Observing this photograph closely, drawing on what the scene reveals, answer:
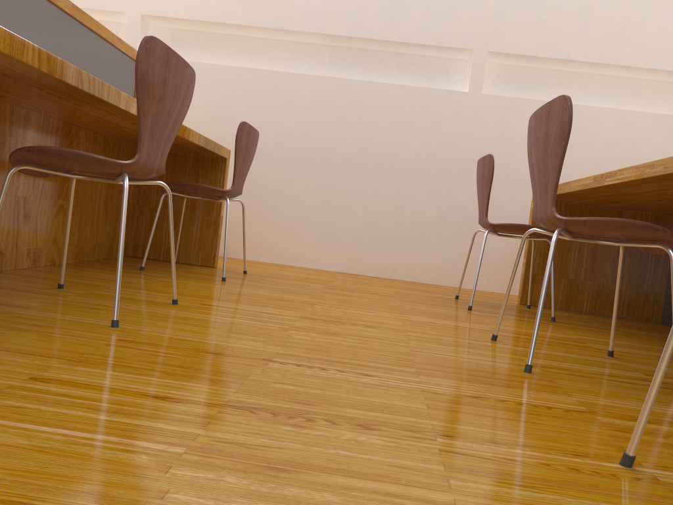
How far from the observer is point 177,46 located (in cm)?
393

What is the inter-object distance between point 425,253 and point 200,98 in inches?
68.2

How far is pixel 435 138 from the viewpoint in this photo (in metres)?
3.62

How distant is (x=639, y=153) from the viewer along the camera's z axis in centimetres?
354

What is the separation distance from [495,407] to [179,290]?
4.25 feet

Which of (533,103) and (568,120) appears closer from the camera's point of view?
(568,120)

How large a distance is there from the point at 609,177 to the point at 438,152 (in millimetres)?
1636

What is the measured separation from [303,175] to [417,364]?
2477mm

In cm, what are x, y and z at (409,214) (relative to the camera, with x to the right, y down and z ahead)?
(46, -24, 365)

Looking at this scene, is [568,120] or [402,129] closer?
[568,120]

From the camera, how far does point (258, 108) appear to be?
369 centimetres

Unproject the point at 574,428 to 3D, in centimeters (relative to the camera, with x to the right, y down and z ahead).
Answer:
(42, 31, 102)

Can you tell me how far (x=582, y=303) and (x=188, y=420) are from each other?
2.67 metres

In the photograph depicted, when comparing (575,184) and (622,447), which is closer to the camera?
(622,447)

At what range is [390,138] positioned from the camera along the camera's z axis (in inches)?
143

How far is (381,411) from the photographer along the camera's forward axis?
0.98m

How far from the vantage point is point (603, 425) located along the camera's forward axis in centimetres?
106

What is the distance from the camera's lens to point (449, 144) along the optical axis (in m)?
3.62

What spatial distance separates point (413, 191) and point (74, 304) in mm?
2447

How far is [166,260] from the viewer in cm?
298

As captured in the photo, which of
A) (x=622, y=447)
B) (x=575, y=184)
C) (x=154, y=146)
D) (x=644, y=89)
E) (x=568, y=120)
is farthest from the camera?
(x=644, y=89)

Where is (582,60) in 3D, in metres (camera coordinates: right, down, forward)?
(1.50, -1.17, 3.54)

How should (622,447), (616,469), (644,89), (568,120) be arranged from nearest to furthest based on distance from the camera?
(616,469)
(622,447)
(568,120)
(644,89)
